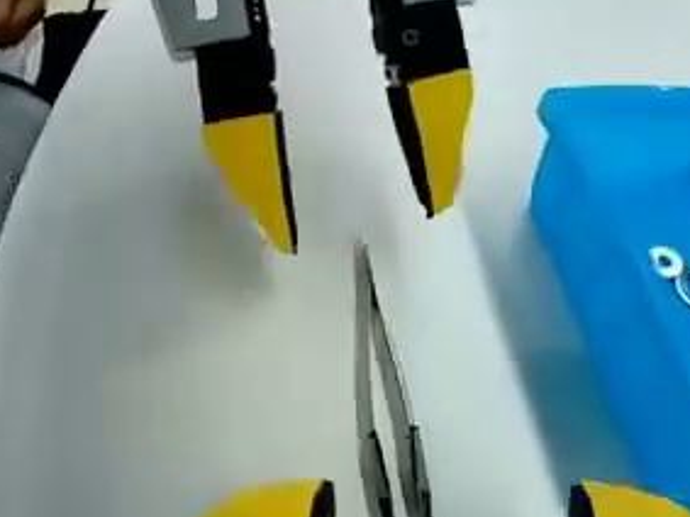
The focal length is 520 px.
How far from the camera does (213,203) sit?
0.217 m

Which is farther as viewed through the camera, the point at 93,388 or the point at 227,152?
the point at 93,388

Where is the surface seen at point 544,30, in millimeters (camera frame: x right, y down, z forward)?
(124, -150, 295)

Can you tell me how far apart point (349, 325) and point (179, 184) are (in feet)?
0.348

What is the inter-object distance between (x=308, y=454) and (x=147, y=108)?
20.2 centimetres

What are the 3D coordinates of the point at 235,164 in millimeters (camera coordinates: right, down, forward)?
(-33, -27, 150)

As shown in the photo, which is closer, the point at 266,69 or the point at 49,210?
the point at 266,69

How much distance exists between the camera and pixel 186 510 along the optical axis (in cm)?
14.4

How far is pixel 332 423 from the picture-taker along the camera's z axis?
16.0cm

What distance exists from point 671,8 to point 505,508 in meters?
0.405

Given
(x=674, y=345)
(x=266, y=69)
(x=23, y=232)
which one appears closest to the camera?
(x=674, y=345)

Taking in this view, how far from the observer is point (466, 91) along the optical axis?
0.486 feet

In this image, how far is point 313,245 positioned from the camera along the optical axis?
201mm

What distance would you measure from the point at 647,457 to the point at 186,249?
183 millimetres

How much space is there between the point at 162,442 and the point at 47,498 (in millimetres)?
52

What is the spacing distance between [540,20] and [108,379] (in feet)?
1.061

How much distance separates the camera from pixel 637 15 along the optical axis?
1.031 feet

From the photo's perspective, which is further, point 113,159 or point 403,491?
point 113,159

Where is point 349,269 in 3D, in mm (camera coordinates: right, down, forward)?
(2, 4, 193)

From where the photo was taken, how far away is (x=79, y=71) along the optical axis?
0.294 metres

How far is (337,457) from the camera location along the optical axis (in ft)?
0.502

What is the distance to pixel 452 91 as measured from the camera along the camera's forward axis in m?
0.147

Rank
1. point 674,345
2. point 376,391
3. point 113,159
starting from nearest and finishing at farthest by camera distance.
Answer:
point 674,345 < point 376,391 < point 113,159
